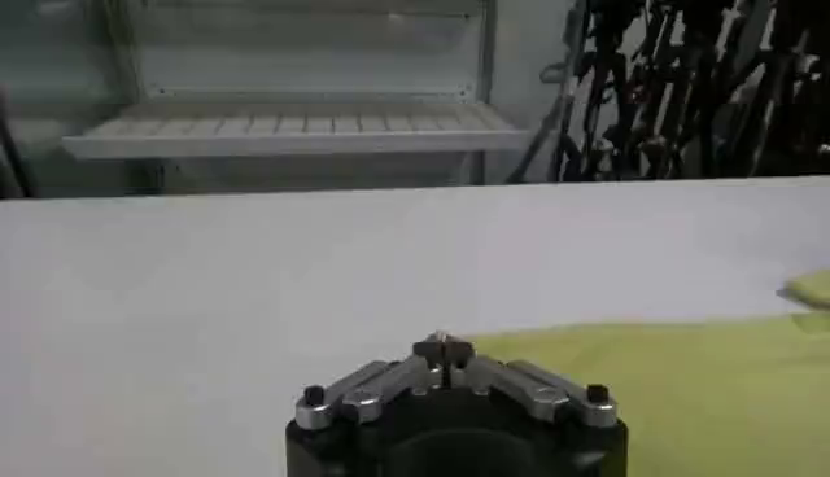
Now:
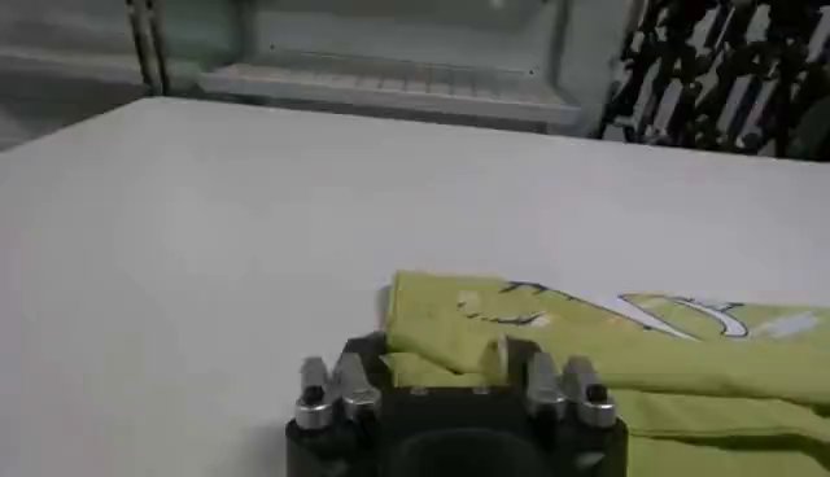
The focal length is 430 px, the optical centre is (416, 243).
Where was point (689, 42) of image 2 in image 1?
[619, 50]
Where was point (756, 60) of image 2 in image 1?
[676, 63]
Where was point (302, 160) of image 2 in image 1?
[235, 294]
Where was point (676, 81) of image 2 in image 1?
[610, 91]
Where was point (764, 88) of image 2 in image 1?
[688, 90]
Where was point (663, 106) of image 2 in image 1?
[602, 118]
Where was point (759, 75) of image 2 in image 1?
[683, 79]
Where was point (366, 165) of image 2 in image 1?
[334, 285]
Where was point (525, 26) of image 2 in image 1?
[450, 45]
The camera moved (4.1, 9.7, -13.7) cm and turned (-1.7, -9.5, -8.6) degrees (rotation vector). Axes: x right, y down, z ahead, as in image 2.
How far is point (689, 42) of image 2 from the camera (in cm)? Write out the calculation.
Match in image 1: (619, 50)
Lens distortion: small
With the camera's turn undone = (619, 50) rotated by (1.7, 9.5, 8.6) degrees = (750, 55)
Shift in x = 750 − 689 = 61 px
Pixels from centre = 750 − 416 = 334 px
Depth = (focal length × move right − pixels from centre × move ahead) / shift = (430 × 4.1 − 334 × (-13.7)) / 61 = (1763 − (-4575.8)) / 61 = 6338.8 / 61 = 103.9 cm
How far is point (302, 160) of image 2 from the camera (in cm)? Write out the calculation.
Match in image 1: (235, 294)
Lens distortion: small
With the camera's turn undone = (235, 294) rotated by (1.7, 9.5, 8.6) degrees = (310, 258)
Shift in y = 258 − 160 = 98 px
Pixels from centre = 258 − 243 = 15 px
Depth = (focal length × move down − pixels from centre × move ahead) / shift = (430 × 9.7 − 15 × (-13.7)) / 98 = (4171 − (-205.5)) / 98 = 4376.5 / 98 = 44.7 cm
